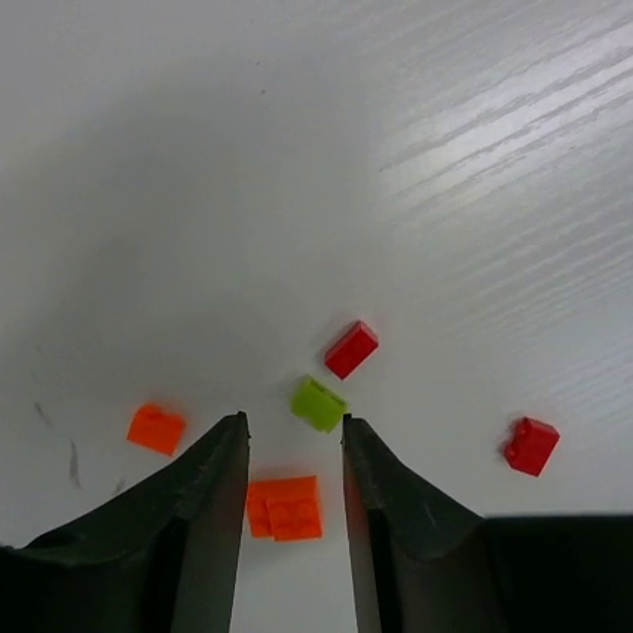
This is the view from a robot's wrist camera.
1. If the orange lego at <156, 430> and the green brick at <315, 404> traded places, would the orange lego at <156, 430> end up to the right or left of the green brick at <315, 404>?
Right
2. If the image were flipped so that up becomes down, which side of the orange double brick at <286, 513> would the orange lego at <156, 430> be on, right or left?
Left
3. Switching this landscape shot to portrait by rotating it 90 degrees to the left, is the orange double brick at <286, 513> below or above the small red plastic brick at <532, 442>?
Below
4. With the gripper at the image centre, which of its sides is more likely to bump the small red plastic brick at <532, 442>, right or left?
Right
